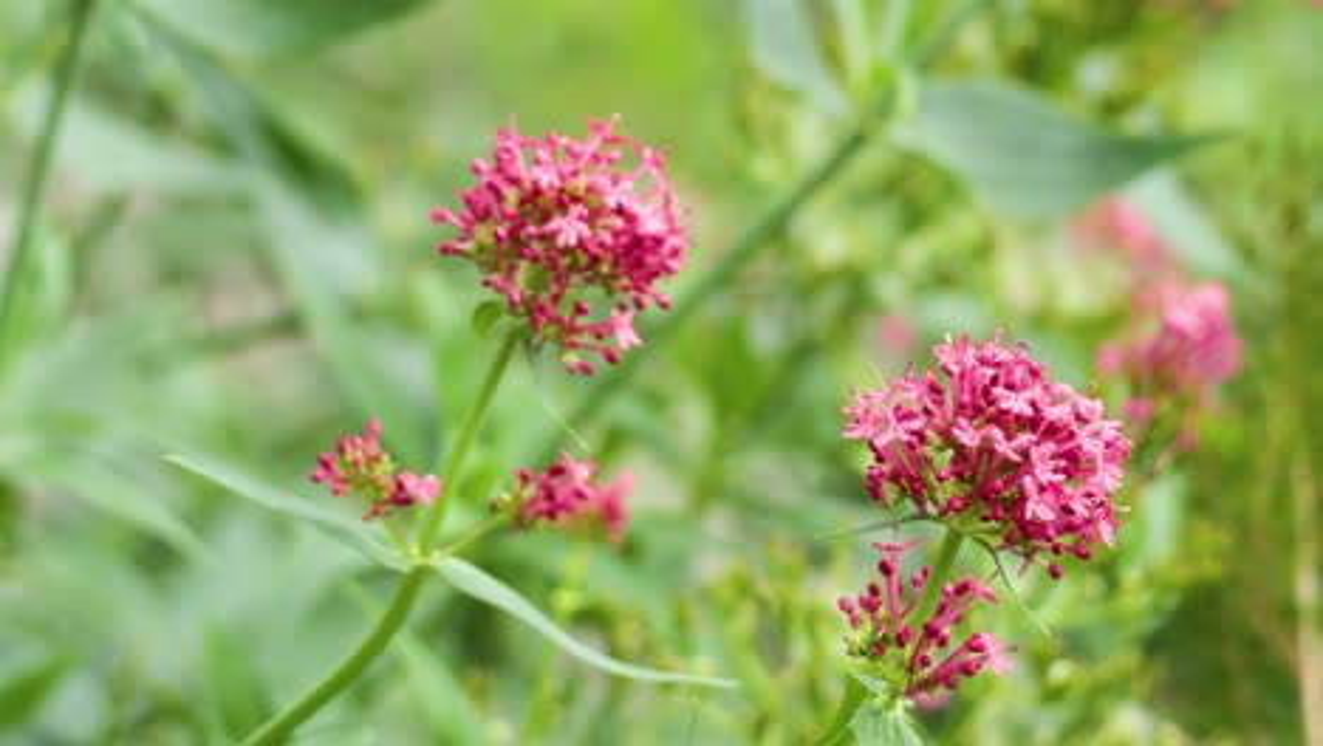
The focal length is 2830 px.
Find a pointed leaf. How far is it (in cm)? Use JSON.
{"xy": [1027, 148], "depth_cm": 60.2}
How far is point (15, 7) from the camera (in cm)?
66.7
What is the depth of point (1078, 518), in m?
0.37
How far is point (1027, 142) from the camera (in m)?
0.60
